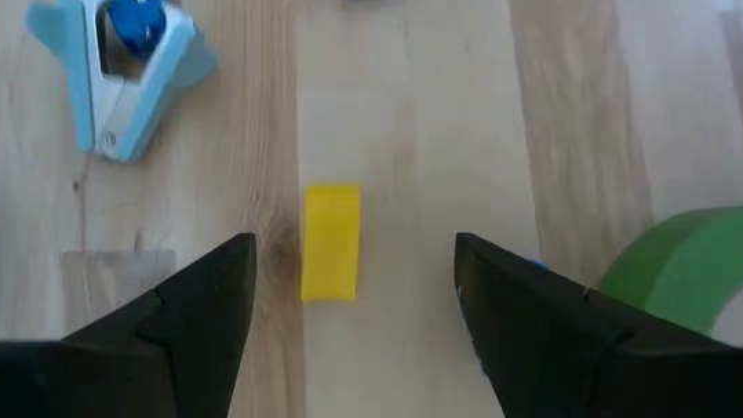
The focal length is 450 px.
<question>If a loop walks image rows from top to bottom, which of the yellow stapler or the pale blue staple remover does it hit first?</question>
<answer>The pale blue staple remover.</answer>
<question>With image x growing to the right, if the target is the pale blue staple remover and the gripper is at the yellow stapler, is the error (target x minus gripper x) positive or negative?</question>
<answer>Negative.</answer>
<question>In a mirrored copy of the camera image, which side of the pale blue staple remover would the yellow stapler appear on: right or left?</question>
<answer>Left.</answer>
